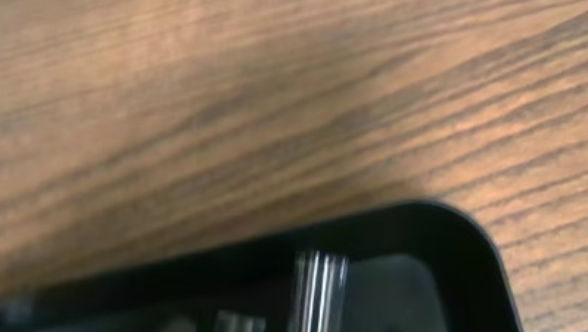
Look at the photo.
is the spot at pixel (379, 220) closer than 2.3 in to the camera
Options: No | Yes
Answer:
No
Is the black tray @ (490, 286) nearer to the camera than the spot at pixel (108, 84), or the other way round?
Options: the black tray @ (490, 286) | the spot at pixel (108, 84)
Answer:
the black tray @ (490, 286)
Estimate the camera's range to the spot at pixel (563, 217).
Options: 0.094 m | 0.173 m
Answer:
0.173 m
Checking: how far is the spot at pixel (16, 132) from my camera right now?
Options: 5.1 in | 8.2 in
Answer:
8.2 in
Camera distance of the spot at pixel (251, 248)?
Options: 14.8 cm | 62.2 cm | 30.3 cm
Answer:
14.8 cm
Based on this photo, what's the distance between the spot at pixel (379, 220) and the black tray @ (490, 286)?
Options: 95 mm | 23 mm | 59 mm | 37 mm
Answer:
37 mm
